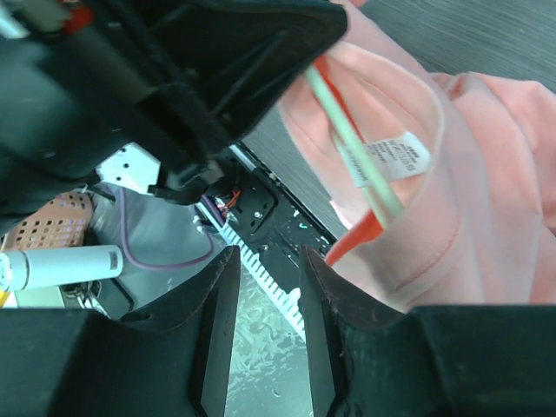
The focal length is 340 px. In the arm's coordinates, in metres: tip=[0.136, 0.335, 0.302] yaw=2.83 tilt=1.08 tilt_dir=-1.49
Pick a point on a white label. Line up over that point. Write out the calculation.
White label: at (400, 156)
Going straight down, the gripper lands at: (420, 244)
Gap right in the image: about 0.044 m (measured in the arm's xy plane; from this camera angle, the point appears left of the landing spot)
Gap up in the image: about 0.046 m
Image right, in the arm's axes = (cos(yaw), sin(yaw)) = (cos(2.83), sin(2.83)) = (-0.952, 0.307)
Image up, in the arm's axes = (-sin(yaw), cos(yaw)) = (-0.307, -0.952)
Move = gap right * image right + gap up * image up = 0.044 * (-0.952, 0.307) + 0.046 * (-0.307, -0.952) = (-0.056, -0.030) m
New position = tip + move = (0.136, 0.335) + (-0.056, -0.030) = (0.080, 0.305) m
Length of the move = sqrt((-0.056)^2 + (-0.030)^2) = 0.064 m
Lined up before the move (within 0.02 m)? 0.064 >= 0.02, so no
